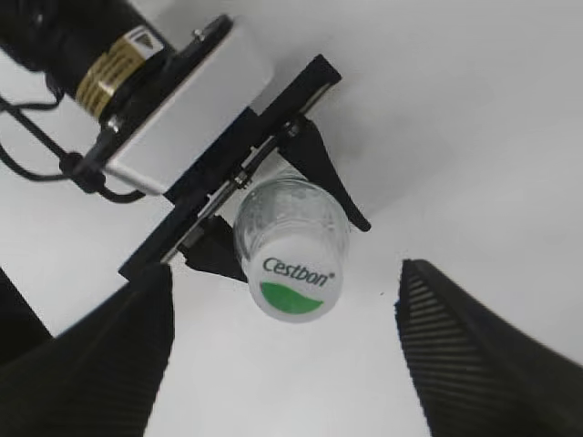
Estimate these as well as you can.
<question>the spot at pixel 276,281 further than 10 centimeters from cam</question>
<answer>Yes</answer>
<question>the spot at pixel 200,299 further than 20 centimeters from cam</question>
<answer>Yes</answer>
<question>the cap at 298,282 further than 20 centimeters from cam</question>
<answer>No</answer>
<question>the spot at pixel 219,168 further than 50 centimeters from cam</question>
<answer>No</answer>
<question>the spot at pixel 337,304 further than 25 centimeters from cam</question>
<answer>Yes</answer>
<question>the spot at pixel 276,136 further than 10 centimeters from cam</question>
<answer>Yes</answer>
